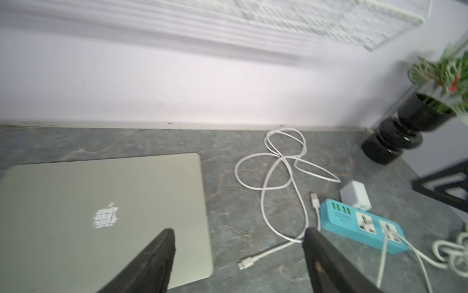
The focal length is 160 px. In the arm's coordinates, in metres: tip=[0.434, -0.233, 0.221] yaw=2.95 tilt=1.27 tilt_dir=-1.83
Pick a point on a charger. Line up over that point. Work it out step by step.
Charger: at (353, 193)
Spot straight below the gripper: (205, 287)
Error right in the image ≈ 0.298 m
Error up in the image ≈ 0.153 m
Image right, in the arm's axes = (cos(yaw), sin(yaw)) = (cos(2.95), sin(2.95)) = (-0.982, 0.190)
Image up, in the arm's axes = (-sin(yaw), cos(yaw)) = (-0.190, -0.982)
Move = error right × image right + error up × image up = 0.298 × (-0.982, 0.190) + 0.153 × (-0.190, -0.982) = (-0.322, -0.094) m
Goal = tip + move = (0.434, -0.233) + (-0.322, -0.094) = (0.112, -0.327) m
Length of the move = √((-0.322)² + (-0.094)²) = 0.335 m
Lined up before moving (within 0.02 m)? 0.335 ≥ 0.02, so no
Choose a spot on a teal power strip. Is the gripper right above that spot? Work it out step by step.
Teal power strip: at (346, 221)
Spot straight below the gripper: (205, 287)
Error right in the image ≈ 0.259 m
Error up in the image ≈ 0.097 m
Image right, in the arm's axes = (cos(yaw), sin(yaw)) = (cos(2.95), sin(2.95)) = (-0.982, 0.190)
Image up, in the arm's axes = (-sin(yaw), cos(yaw)) = (-0.190, -0.982)
Move = error right × image right + error up × image up = 0.259 × (-0.982, 0.190) + 0.097 × (-0.190, -0.982) = (-0.273, -0.046) m
Goal = tip + move = (0.434, -0.233) + (-0.273, -0.046) = (0.161, -0.279) m
Length of the move = √((-0.273)² + (-0.046)²) = 0.277 m
Lined up (within 0.02 m)? 0.277 ≥ 0.02, so no
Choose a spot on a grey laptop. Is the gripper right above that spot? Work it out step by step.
Grey laptop: at (83, 213)
Spot straight below the gripper: (205, 287)
Error right in the image ≈ -0.197 m
Error up in the image ≈ 0.078 m
Image right, in the arm's axes = (cos(yaw), sin(yaw)) = (cos(2.95), sin(2.95)) = (-0.982, 0.190)
Image up, in the arm's axes = (-sin(yaw), cos(yaw)) = (-0.190, -0.982)
Move = error right × image right + error up × image up = -0.197 × (-0.982, 0.190) + 0.078 × (-0.190, -0.982) = (0.179, -0.114) m
Goal = tip + move = (0.434, -0.233) + (0.179, -0.114) = (0.613, -0.347) m
Length of the move = √(0.179² + (-0.114)²) = 0.212 m
Lined up (within 0.02 m)? 0.212 ≥ 0.02, so no
